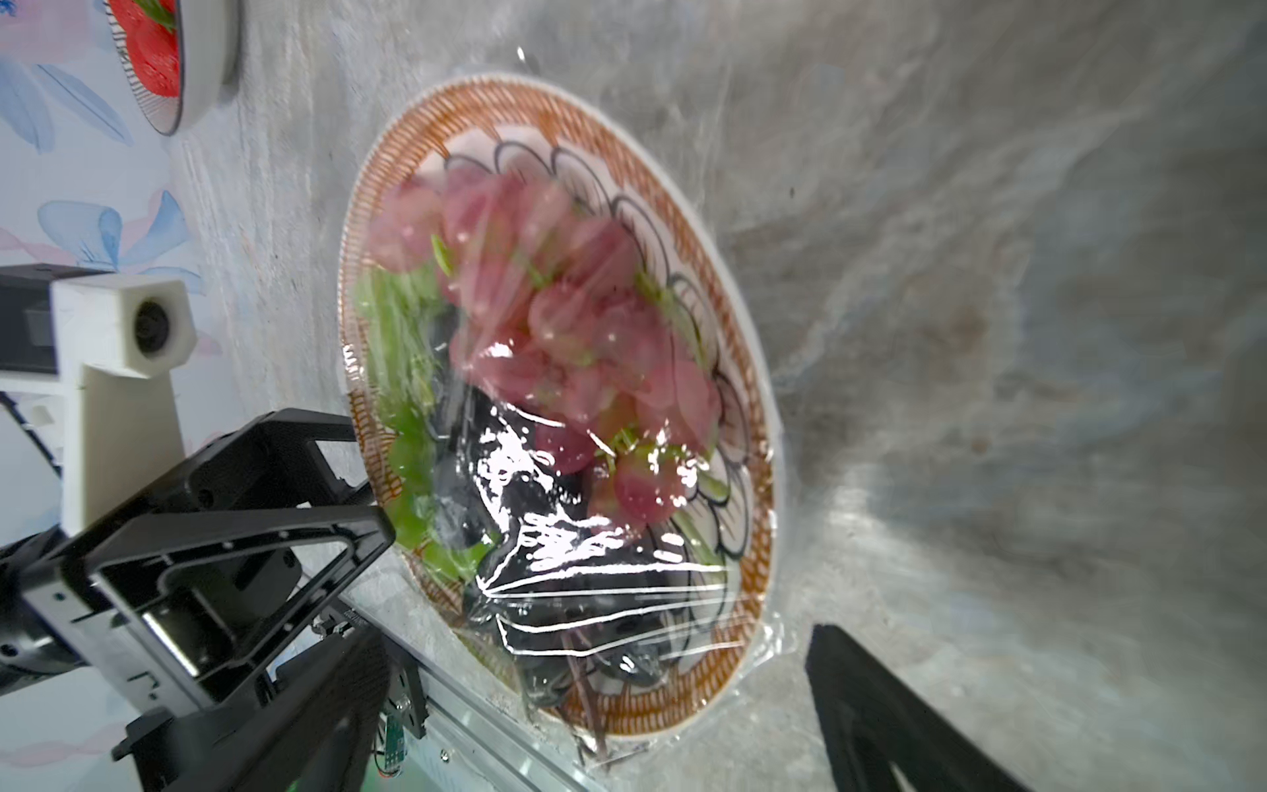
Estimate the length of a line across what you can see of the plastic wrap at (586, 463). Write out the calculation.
Actual size ≈ 18.4 cm
Edge pixels: (429, 96), (694, 714)
Size in the image = √((694 - 429)² + (714 - 96)²) = 672 px
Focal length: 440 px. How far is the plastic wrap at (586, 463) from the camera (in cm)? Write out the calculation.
Distance from the camera = focal length · actual size / size in the image = 440 · 18.4 / 672 = 12.0 cm
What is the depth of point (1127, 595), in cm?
9.2
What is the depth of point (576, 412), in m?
0.115
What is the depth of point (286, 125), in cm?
28.4
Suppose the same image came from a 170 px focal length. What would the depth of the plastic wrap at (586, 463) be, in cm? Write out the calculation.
Distance from the camera = focal length · actual size / size in the image = 170 · 18.4 / 672 = 4.7 cm
